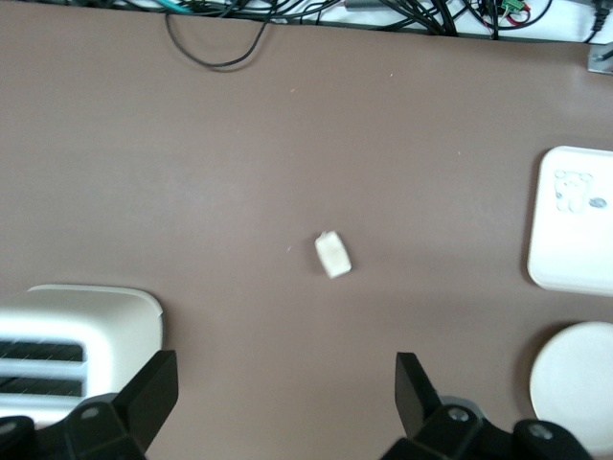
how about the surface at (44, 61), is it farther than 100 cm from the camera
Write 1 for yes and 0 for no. 0
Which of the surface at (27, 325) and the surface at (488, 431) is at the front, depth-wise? It looks like the surface at (488, 431) is nearer.
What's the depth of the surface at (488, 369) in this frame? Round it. Maybe 59 cm.
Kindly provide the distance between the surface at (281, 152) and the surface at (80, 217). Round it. Best guess: 33 cm.
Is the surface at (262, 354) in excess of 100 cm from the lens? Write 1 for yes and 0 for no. 0
